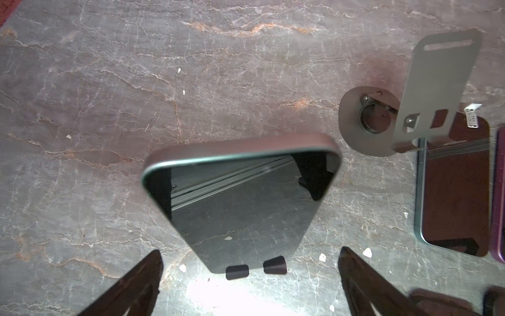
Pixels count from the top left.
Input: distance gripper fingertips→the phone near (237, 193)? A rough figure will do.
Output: 4 cm
